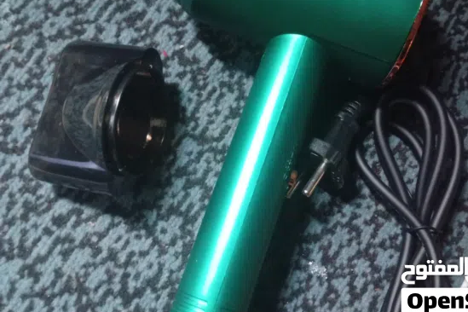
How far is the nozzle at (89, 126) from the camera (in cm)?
29.3
